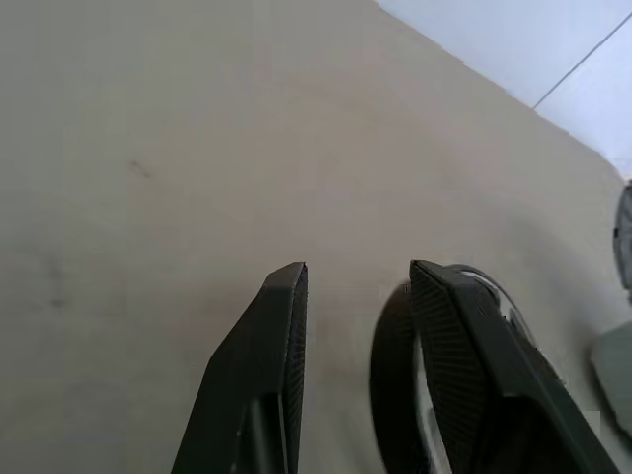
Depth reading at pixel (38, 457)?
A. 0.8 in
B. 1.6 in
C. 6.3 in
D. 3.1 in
D.
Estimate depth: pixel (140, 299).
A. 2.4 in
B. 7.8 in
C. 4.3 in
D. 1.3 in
C.
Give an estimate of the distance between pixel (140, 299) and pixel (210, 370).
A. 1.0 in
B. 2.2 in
B.
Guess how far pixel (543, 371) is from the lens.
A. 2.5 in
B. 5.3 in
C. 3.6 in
A.
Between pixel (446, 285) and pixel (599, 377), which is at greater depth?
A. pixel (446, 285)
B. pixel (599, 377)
B.
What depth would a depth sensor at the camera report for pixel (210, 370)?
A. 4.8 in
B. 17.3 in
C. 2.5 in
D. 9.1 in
C.
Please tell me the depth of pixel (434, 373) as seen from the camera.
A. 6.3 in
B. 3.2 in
B.
